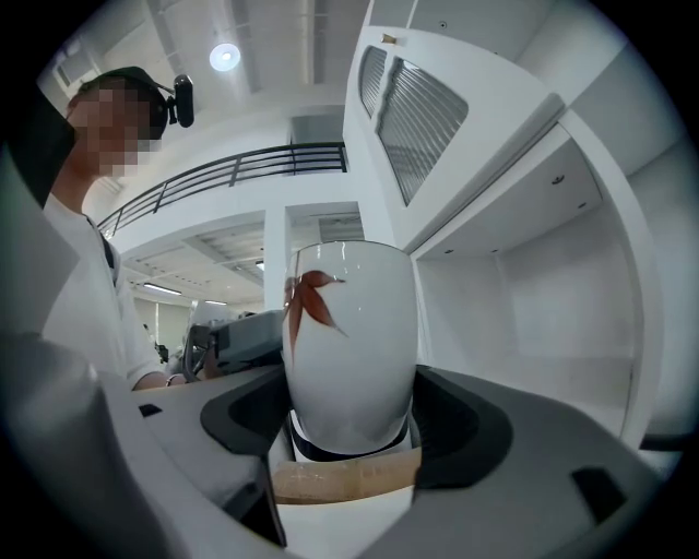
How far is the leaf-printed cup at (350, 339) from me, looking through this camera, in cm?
6.0 centimetres.
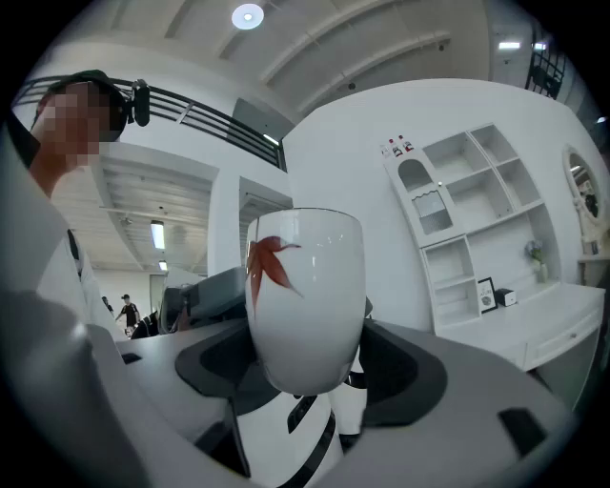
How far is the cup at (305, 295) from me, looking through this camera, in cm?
7.1 centimetres.
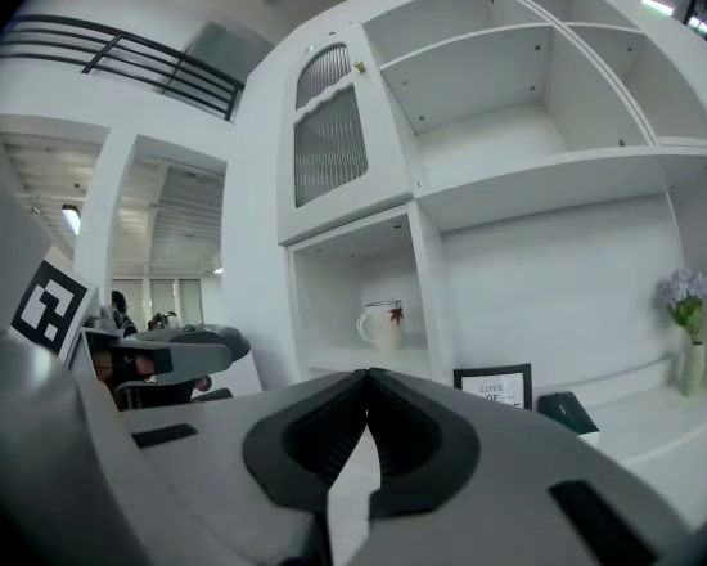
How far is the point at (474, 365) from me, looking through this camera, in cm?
42.2 centimetres.
